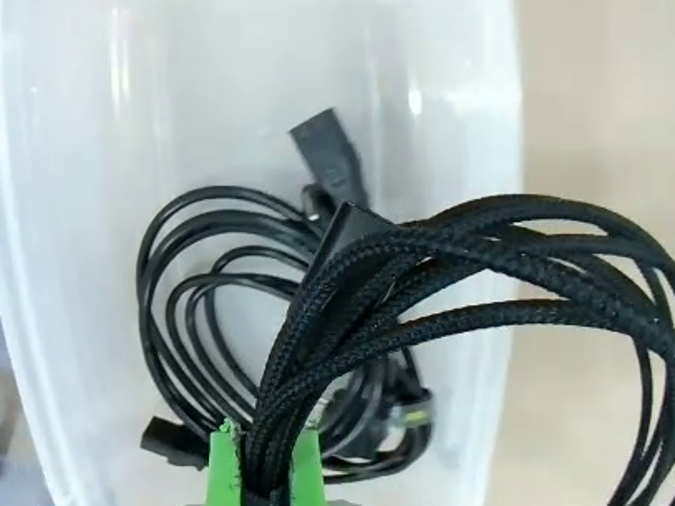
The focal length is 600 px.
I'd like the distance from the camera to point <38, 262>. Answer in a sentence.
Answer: The camera sees point <38, 262> at a depth of 25.2 cm.
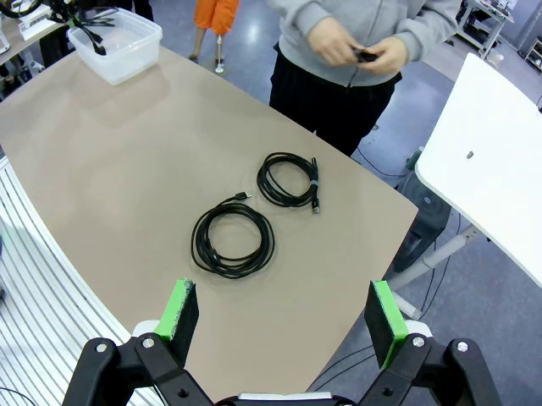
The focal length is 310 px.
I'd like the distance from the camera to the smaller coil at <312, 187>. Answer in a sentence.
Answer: The camera sees the smaller coil at <312, 187> at a depth of 63.4 cm.
